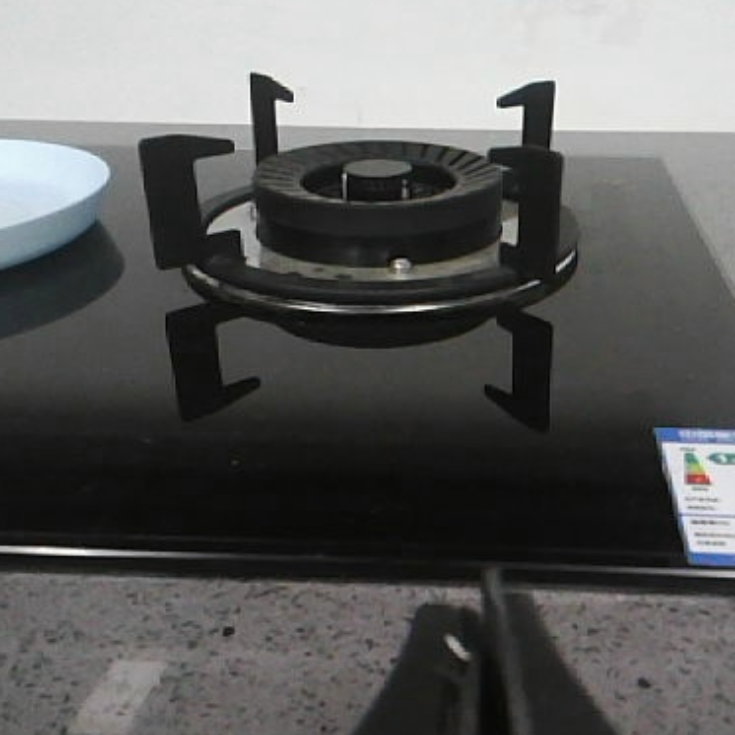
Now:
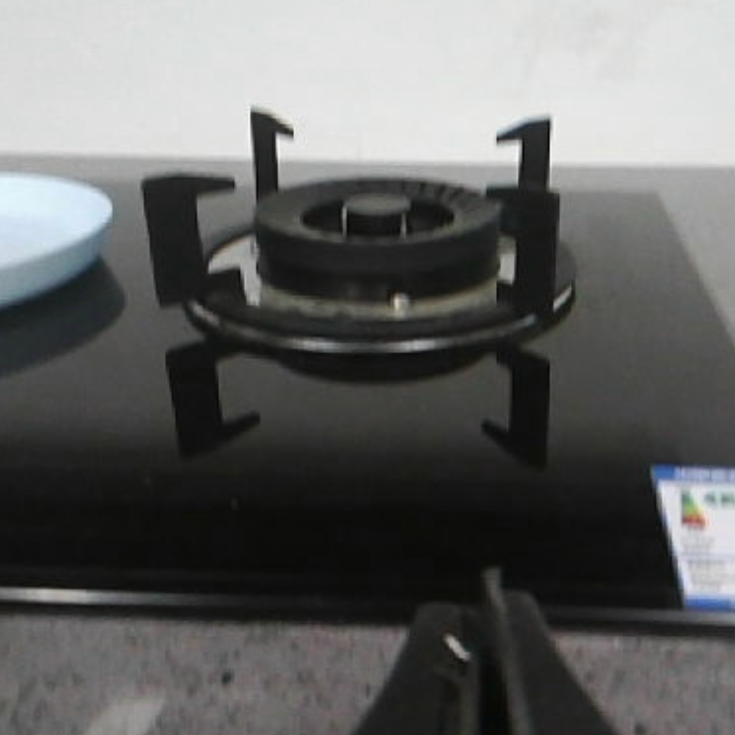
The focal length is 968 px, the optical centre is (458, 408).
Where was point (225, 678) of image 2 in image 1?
[227, 633]
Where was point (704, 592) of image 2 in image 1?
[708, 549]
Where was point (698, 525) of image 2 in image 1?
[702, 484]
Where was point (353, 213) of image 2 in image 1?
[354, 177]
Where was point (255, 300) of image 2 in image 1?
[255, 263]
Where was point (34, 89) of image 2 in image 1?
[31, 56]
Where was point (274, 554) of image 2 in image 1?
[275, 512]
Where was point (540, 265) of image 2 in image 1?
[543, 229]
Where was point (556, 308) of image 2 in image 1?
[559, 272]
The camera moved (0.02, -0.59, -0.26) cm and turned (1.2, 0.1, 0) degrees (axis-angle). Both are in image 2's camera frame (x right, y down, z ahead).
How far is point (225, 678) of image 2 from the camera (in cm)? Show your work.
Same point in image 1: (227, 633)
Lens distortion: small
Corrected for the turn = (227, 633) rotated by (-1.2, -0.1, 0) degrees = (224, 655)
Parallax in y = 655 − 678 = -23 px
Pixels from centre = 655 − 408 = 247 px
Depth = (focal length × move down − pixels from centre × move ahead) ÷ parallax = (968 × (-0.59) − 247 × (-0.26)) ÷ (-23) = (-571.12 − (-64.22)) ÷ (-23) = -506.9 ÷ (-23) = 22.0 cm
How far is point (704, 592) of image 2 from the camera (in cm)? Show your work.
Same point in image 1: (708, 549)
Lens distortion: small
Corrected for the turn = (708, 549) rotated by (-1.2, -0.1, 0) degrees = (707, 570)
Parallax in y = 570 − 592 = -22 px
Pixels from centre = 570 − 408 = 162 px
Depth = (focal length × move down − pixels from centre × move ahead) ÷ parallax = (968 × (-0.59) − 162 × (-0.26)) ÷ (-22) = (-571.12 − (-42.12)) ÷ (-22) = -529 ÷ (-22) = 24.0 cm
